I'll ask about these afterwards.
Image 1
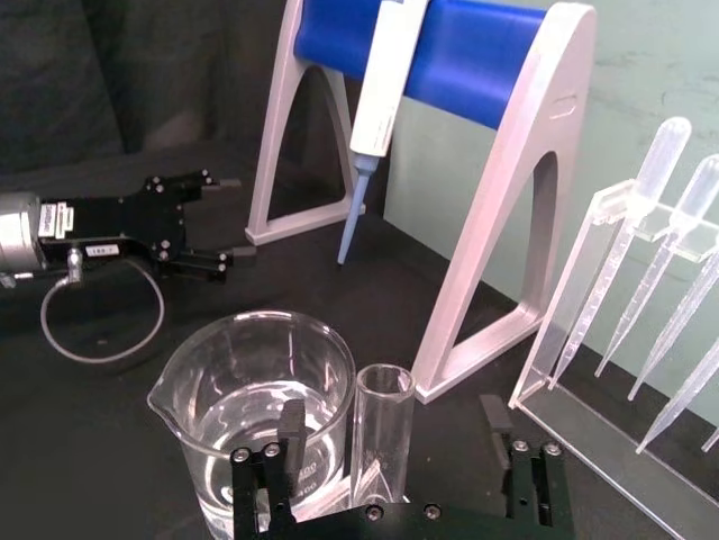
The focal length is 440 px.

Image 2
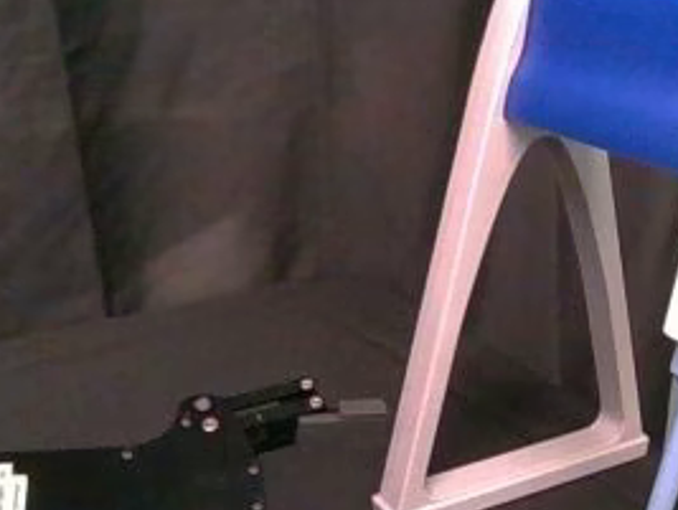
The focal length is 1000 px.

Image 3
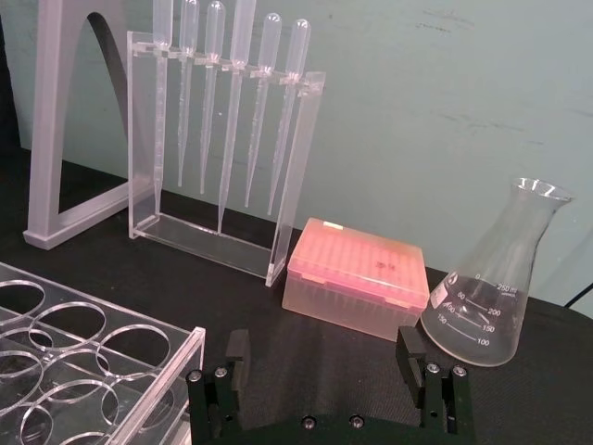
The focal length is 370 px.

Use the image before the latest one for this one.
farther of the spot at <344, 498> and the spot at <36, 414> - the spot at <36, 414>
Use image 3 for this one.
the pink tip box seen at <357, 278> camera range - 11.5 inches
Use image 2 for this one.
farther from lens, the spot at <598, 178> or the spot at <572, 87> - the spot at <598, 178>
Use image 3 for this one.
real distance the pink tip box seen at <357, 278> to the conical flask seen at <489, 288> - 4.1 inches
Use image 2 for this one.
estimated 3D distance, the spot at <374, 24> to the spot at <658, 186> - 10.7 inches
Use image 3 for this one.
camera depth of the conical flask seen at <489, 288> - 11.3 inches
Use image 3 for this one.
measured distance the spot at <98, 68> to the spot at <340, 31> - 19.8 inches
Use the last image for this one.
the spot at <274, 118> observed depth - 28.0 inches
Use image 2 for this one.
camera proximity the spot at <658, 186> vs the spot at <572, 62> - the spot at <572, 62>
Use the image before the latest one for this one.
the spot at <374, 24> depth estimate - 30.5 inches
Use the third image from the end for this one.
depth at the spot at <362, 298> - 18.3 inches
